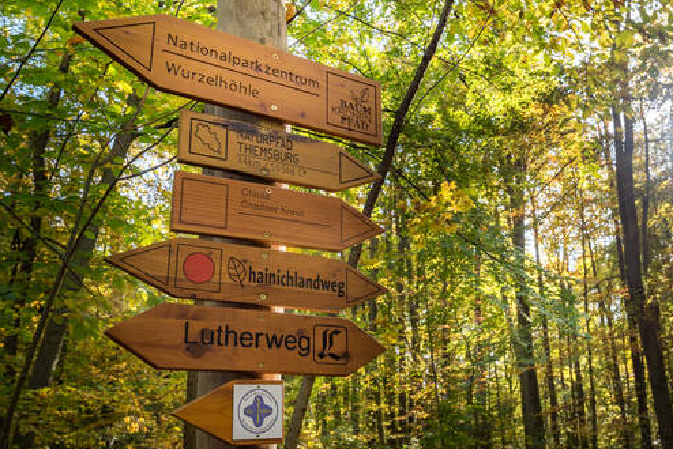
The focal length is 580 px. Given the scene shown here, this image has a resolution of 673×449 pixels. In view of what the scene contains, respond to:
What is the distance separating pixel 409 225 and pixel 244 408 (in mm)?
2726

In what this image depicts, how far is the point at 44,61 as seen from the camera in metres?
5.77

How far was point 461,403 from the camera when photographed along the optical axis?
1281 cm

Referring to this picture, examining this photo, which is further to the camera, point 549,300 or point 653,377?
point 653,377

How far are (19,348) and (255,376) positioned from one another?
533 cm

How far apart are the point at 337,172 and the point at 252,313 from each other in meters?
0.75

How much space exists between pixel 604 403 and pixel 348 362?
16580 mm

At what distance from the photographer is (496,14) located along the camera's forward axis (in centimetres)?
413

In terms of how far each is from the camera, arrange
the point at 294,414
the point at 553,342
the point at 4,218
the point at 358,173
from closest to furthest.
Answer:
the point at 358,173 < the point at 294,414 < the point at 4,218 < the point at 553,342

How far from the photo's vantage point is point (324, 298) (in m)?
2.46

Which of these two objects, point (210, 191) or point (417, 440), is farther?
point (417, 440)

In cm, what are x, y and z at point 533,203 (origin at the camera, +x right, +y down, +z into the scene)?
(494, -53, 1418)

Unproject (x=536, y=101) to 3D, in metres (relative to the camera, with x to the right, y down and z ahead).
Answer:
(3.69, -2.28, 10.44)

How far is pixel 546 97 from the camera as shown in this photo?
10.5 metres

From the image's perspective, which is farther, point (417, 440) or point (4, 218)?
point (417, 440)

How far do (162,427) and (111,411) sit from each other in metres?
0.77

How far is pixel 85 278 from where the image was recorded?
200 inches

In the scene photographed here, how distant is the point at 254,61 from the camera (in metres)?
2.53

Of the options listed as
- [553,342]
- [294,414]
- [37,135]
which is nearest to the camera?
[294,414]

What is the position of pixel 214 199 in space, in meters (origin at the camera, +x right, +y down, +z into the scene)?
(-0.46, -0.10, 2.32)

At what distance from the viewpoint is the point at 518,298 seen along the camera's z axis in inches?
442

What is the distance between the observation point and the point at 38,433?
6.35 metres

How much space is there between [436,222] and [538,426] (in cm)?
1040
